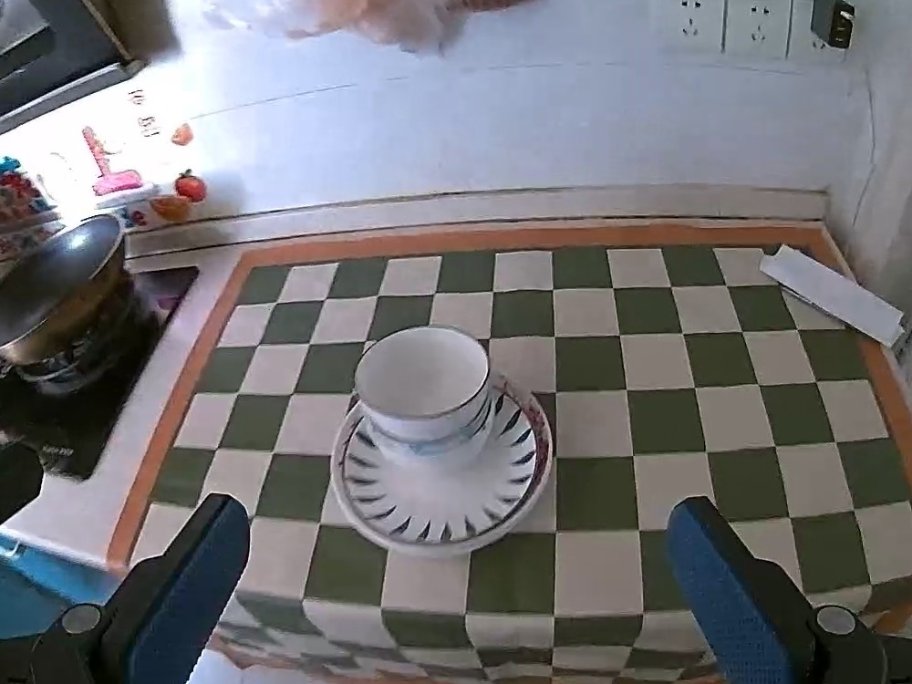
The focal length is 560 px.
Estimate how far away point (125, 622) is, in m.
0.069
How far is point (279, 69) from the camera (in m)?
0.664
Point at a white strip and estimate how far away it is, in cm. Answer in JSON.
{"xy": [816, 284], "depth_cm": 60.9}
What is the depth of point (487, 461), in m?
0.518
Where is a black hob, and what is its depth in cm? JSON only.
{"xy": [1, 408], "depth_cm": 69.2}
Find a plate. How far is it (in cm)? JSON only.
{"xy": [441, 506], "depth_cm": 49.0}
